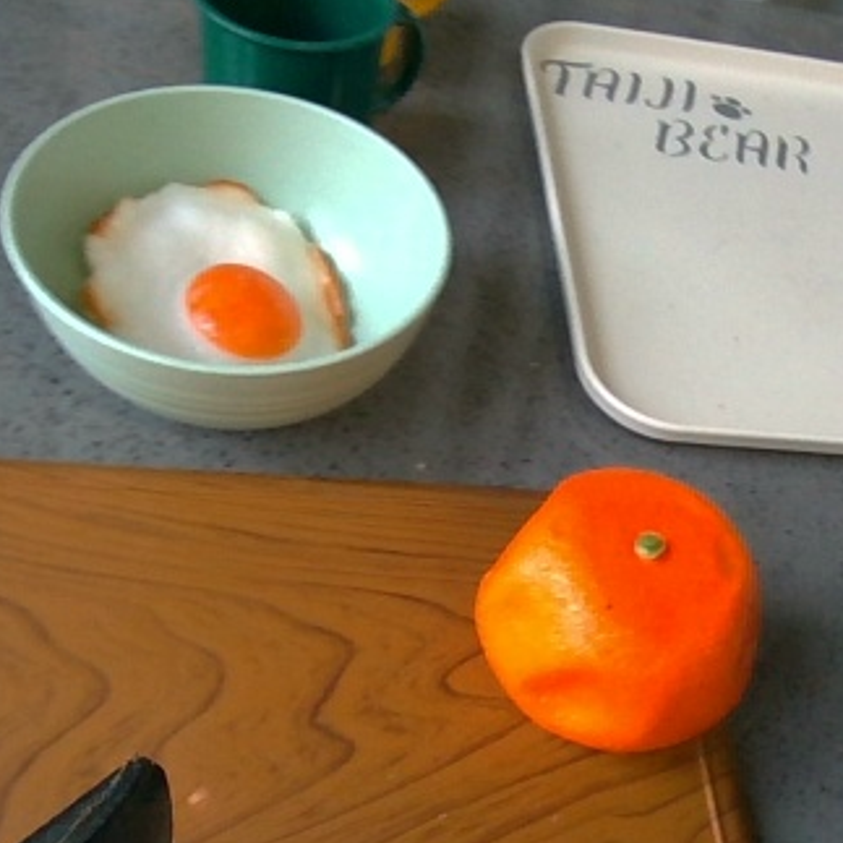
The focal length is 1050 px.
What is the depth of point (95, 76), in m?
0.421
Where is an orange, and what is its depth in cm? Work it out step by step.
Location: (619, 609)
Opposite edges: (522, 526), (735, 706)
Size in pixels = √((735 - 522)² + (706 - 526)²) = 279 px
Physical size ≈ 6.9 cm
Depth = focal length · physical size / size in pixels = 1050 · 6.9 / 279 = 26.0 cm
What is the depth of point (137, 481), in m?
0.298
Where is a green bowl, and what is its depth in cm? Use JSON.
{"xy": [317, 165], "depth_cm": 35.8}
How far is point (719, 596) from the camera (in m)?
0.252
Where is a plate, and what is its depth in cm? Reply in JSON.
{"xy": [810, 244], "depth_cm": 45.4}
